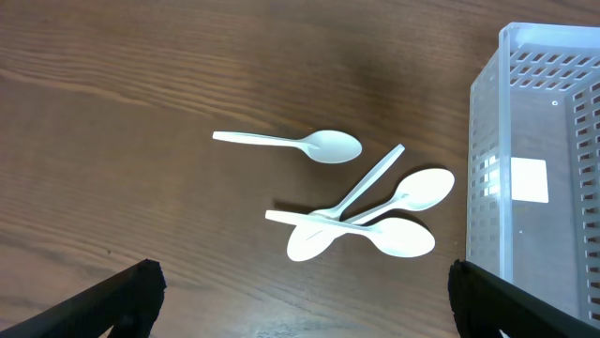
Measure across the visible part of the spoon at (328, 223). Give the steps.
Real size ≈ 17.3 cm
Endpoints: (267, 211), (434, 244)
Apparent size = sqrt((434 - 267)^2 + (244 - 211)^2) = 170 px
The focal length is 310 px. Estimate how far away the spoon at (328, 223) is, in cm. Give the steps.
Depth = focal length * real size / apparent size = 310 * 17.3 / 170 = 31.5 cm
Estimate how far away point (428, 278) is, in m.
0.301
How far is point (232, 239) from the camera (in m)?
0.323
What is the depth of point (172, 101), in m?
0.366
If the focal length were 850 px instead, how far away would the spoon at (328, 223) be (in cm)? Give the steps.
Depth = focal length * real size / apparent size = 850 * 17.3 / 170 = 86.5 cm
